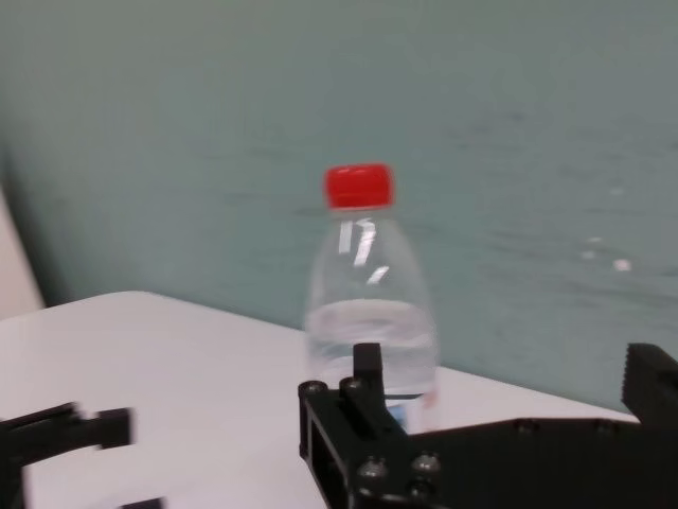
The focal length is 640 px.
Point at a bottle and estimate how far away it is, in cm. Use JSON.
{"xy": [364, 309], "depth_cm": 28.7}
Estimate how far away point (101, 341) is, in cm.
76.4
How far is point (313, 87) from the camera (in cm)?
67.2
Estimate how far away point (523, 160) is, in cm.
54.1
